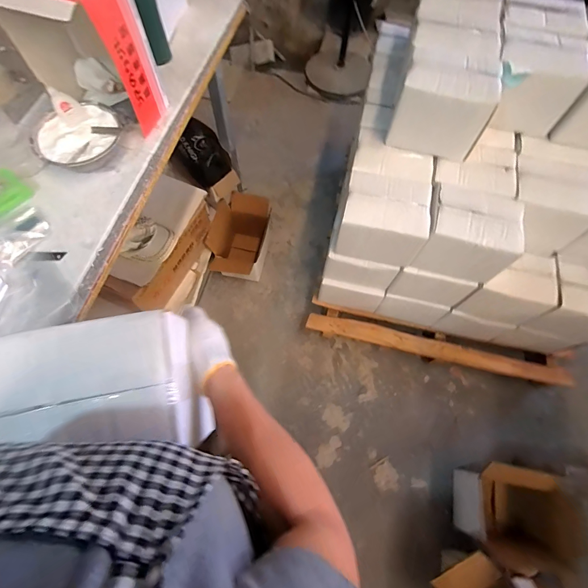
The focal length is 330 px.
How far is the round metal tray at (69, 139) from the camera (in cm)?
64.7
